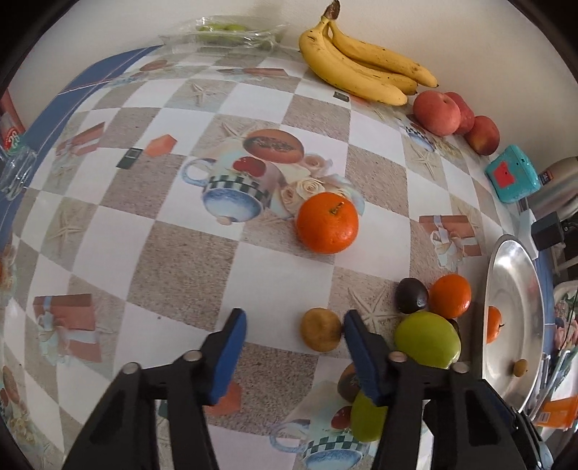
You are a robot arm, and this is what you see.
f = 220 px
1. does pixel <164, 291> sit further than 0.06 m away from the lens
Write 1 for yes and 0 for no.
1
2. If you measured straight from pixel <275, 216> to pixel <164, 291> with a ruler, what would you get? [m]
about 0.092 m
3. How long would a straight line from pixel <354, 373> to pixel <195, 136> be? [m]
about 0.228 m
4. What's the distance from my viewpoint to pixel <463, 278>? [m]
about 0.135 m
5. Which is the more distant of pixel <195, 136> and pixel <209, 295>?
pixel <195, 136>
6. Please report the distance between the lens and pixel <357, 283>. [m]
about 0.151 m
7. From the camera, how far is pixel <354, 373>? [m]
about 0.130 m
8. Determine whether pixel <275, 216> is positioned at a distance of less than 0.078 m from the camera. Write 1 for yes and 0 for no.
0
